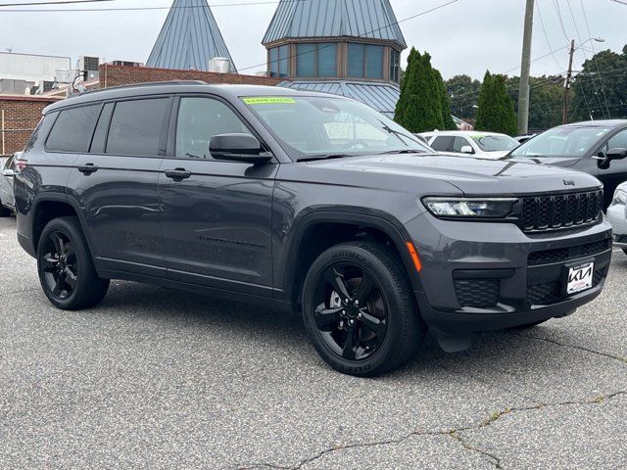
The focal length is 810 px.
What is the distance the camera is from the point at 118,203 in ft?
20.3

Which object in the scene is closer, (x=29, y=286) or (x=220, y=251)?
(x=220, y=251)

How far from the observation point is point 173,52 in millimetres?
46562

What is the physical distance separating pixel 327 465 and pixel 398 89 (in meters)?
40.5

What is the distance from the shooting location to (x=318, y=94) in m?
6.22

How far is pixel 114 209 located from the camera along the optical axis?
621 cm

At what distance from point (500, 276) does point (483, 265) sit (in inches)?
4.7

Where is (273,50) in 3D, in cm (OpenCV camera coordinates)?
(-210, -975, 4284)

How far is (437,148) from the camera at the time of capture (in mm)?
18375

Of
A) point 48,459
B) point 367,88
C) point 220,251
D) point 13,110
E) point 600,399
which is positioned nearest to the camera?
point 48,459

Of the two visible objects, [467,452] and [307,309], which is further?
[307,309]

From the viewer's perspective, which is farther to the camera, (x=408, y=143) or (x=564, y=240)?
(x=408, y=143)

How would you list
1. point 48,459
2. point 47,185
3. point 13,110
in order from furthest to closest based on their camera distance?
point 13,110, point 47,185, point 48,459

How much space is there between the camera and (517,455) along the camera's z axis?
3654 millimetres

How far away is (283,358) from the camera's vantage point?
5.28 m

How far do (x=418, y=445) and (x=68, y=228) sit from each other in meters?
4.00

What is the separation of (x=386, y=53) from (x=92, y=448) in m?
40.1

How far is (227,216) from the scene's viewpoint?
5359mm

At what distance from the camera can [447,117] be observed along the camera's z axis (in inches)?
1222

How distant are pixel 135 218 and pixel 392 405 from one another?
264 centimetres

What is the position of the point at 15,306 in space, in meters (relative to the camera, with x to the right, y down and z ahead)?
(-2.60, 0.63, 7.07)

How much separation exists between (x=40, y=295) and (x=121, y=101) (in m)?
2.22

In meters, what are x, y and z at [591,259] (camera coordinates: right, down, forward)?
(1.68, 0.15, 4.91)
